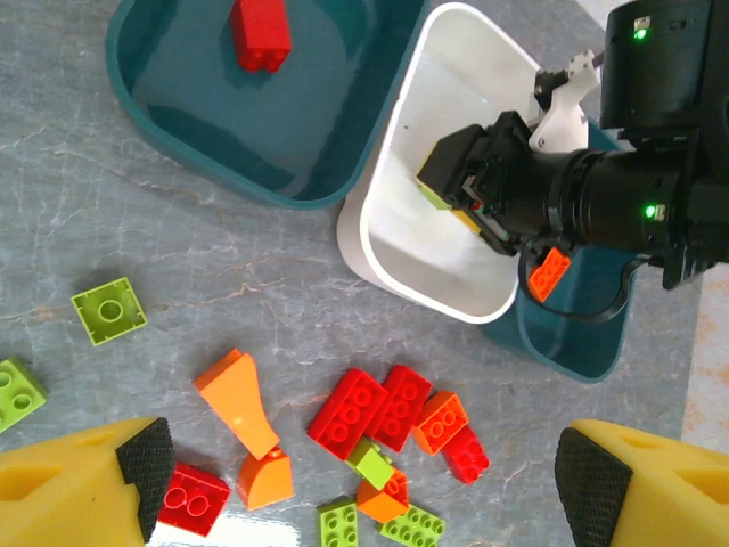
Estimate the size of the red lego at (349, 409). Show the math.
Physical size ≈ 6.3 cm
Edge pixels: (324, 447), (371, 377)
Apparent size = sqrt((371 - 324)^2 + (447 - 377)^2) = 84 px
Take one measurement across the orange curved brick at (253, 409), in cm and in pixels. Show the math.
Physical size ≈ 6.7 cm
Edge pixels: (216, 364), (279, 439)
Apparent size = sqrt((279 - 216)^2 + (439 - 364)^2) = 98 px
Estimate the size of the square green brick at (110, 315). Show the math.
Physical size ≈ 3.1 cm
Edge pixels: (99, 286), (119, 335)
Apparent size = sqrt((119 - 99)^2 + (335 - 286)^2) = 53 px
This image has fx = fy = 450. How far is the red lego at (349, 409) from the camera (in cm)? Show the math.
Distance = focal length * physical size / apparent size = 450 * 6.3 / 84 = 33.8 cm
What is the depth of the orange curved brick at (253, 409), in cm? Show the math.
Distance = focal length * physical size / apparent size = 450 * 6.7 / 98 = 30.8 cm
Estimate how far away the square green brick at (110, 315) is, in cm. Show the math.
Distance = focal length * physical size / apparent size = 450 * 3.1 / 53 = 26.3 cm
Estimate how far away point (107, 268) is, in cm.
28.6
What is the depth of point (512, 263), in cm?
38.6
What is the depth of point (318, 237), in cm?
36.0
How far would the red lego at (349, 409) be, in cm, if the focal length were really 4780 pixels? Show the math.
Distance = focal length * physical size / apparent size = 4780 * 6.3 / 84 = 358.5 cm
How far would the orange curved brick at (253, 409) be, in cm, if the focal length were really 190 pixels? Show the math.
Distance = focal length * physical size / apparent size = 190 * 6.7 / 98 = 13.0 cm
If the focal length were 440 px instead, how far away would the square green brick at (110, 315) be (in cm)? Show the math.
Distance = focal length * physical size / apparent size = 440 * 3.1 / 53 = 25.7 cm
